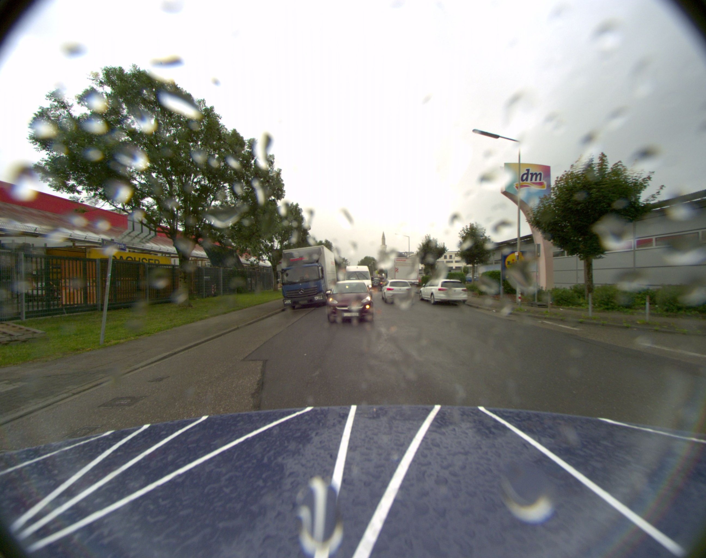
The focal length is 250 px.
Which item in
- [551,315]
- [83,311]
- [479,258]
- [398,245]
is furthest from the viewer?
[398,245]

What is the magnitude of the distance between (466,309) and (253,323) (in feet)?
32.7

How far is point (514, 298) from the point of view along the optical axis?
14993mm

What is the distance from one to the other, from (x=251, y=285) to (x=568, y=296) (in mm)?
26383

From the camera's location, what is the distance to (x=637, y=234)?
47.1ft

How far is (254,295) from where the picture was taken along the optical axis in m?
23.4

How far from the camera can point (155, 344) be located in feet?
23.3

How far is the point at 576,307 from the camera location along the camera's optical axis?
35.5ft

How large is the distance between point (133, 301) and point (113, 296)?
1916 millimetres

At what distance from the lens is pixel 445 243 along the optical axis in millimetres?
34277

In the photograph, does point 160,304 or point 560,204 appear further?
point 160,304

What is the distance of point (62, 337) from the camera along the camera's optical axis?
696cm

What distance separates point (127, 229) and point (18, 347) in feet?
98.2

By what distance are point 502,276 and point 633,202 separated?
6.40 m

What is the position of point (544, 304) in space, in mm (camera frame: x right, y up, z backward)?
(9418, -1111, -12299)

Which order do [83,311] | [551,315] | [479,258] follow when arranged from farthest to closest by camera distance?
[479,258], [83,311], [551,315]

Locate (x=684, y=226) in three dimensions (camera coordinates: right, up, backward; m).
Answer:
(16.32, 2.71, -12.25)

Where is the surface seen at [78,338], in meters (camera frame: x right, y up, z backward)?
(-7.64, -1.57, -6.86)

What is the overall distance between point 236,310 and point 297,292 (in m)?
3.75

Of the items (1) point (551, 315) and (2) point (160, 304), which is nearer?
(1) point (551, 315)

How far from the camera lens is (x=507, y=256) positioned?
15.4 m

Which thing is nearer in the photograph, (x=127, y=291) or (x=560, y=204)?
(x=560, y=204)

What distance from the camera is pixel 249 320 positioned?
10.7 meters
